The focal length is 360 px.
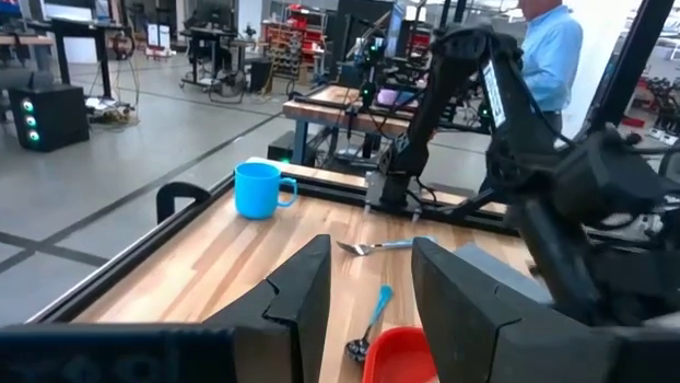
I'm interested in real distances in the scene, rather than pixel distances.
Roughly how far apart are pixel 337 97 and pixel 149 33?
4.70 m

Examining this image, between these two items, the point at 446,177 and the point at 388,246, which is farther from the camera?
the point at 446,177

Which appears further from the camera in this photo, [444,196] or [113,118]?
[113,118]

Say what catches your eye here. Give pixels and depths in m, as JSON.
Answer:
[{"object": "table", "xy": [309, 256], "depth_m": 0.088}]

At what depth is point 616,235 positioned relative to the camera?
0.78 m

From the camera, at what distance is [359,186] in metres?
0.87

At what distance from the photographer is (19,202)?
87.55 inches

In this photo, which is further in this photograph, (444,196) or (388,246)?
(444,196)

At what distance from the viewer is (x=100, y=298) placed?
1.481 feet

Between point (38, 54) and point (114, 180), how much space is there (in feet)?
6.74

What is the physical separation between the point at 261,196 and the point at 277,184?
3.7cm

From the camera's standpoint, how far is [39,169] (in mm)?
2684

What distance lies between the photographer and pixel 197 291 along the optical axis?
0.49 m

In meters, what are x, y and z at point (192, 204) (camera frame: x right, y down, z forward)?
(-0.281, 0.024, 0.681)

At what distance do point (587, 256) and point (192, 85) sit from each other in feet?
21.20

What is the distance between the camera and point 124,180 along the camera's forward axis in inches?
106.53

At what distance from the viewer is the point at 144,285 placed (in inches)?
19.10

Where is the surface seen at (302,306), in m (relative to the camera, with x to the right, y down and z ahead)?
(-0.007, 0.021, 0.064)
